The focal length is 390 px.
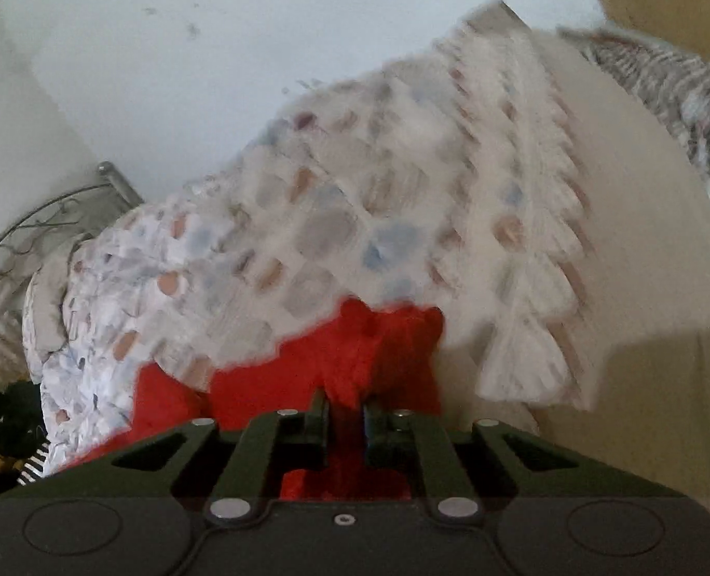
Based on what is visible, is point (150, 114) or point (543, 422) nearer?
point (543, 422)

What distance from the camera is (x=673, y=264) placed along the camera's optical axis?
7.16 inches

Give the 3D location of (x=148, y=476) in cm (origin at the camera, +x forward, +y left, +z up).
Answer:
(6.0, 3.9, -3.6)

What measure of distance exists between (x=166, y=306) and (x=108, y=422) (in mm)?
228

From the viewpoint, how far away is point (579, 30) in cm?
93.8

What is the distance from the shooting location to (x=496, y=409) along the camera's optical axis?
0.19m

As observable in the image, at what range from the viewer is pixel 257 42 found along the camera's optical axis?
1.25 meters

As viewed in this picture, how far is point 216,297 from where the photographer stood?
519 mm

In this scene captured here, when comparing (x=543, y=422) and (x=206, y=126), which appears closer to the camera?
(x=543, y=422)

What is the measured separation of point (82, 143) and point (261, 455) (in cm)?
236.1

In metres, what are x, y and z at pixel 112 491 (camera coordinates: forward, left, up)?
(0.053, 0.044, -0.036)

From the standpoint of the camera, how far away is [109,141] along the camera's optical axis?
65.90 inches

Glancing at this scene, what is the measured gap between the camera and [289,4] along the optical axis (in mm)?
1127

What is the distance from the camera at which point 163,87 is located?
1.43 meters

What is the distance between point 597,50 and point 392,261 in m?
0.68

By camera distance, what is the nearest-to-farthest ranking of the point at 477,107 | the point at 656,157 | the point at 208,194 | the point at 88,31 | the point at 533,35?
the point at 656,157 < the point at 477,107 < the point at 533,35 < the point at 208,194 < the point at 88,31

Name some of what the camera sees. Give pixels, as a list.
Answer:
- red garment [289, 366]

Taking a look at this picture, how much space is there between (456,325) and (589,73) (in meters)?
0.40
